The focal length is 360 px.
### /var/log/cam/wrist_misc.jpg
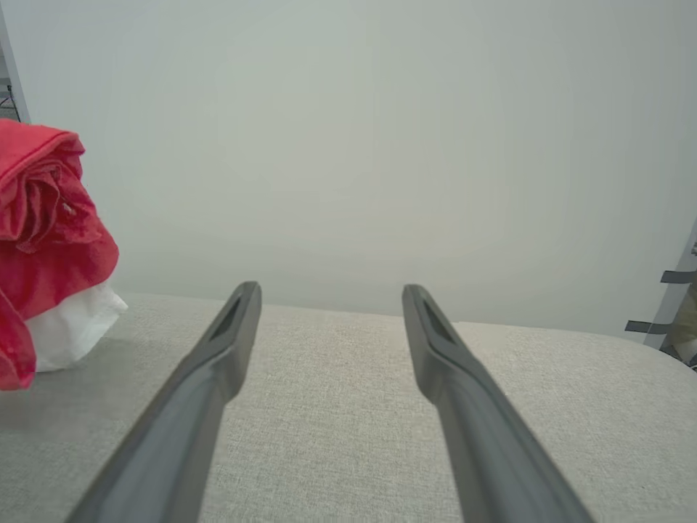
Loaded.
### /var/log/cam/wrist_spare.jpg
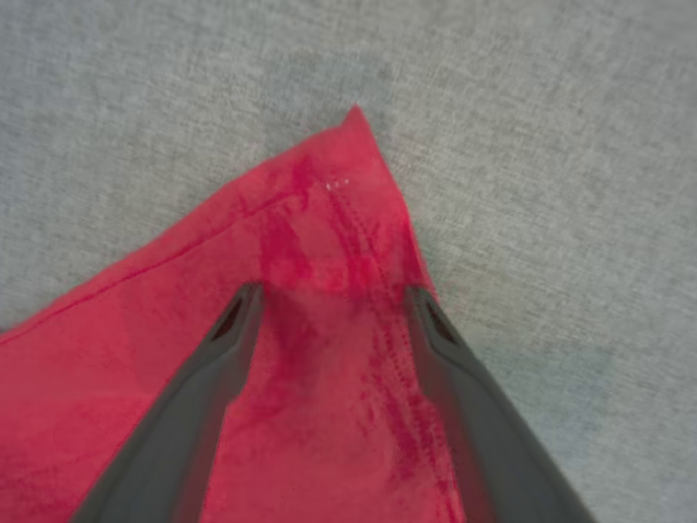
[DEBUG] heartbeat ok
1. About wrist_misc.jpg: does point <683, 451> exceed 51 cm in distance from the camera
nope
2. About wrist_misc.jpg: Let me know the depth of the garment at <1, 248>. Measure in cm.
21.0
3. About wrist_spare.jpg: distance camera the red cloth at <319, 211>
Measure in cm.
9.3
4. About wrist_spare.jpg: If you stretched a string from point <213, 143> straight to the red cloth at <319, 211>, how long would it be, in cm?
3.5
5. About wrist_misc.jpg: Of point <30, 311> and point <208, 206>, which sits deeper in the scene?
point <208, 206>
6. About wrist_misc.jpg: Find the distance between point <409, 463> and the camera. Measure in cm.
26.0
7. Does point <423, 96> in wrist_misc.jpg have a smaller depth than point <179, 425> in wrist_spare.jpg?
nope
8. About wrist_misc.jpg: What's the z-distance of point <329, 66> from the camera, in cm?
53.8
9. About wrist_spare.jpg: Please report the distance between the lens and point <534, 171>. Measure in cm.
10.0
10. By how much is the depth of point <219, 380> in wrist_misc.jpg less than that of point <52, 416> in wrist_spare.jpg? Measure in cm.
3.2
